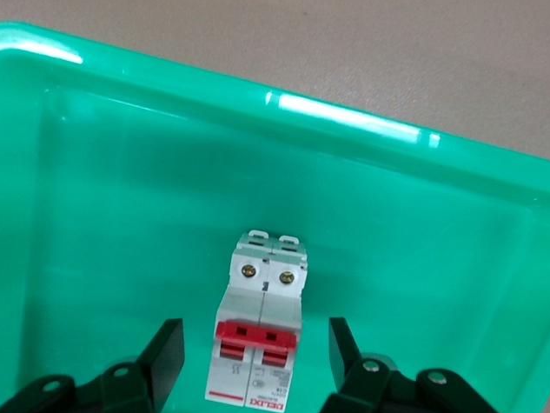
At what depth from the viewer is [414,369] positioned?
20.7 cm

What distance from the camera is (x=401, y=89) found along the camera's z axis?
0.569 ft

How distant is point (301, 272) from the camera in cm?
15.0

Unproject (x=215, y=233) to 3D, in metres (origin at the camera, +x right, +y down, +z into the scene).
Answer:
(-0.035, 0.016, 0.195)

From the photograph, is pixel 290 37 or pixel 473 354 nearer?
pixel 290 37

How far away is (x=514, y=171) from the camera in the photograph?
15.7cm

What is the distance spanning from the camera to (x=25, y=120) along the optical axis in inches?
7.10

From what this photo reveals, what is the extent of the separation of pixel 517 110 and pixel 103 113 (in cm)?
22.0

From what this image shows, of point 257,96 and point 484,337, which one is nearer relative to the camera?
point 257,96

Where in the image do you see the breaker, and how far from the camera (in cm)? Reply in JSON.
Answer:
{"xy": [261, 333], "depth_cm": 13.1}

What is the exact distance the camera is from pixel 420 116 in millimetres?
176

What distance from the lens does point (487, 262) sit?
0.189 meters

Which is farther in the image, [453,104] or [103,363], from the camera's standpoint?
[103,363]

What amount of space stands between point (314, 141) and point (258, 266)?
0.236 feet

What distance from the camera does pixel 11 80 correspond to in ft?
0.550

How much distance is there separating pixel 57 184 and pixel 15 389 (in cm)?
14.6

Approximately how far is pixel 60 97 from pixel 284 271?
6.00 inches

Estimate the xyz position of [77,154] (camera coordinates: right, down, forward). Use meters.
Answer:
(-0.111, -0.029, 0.189)
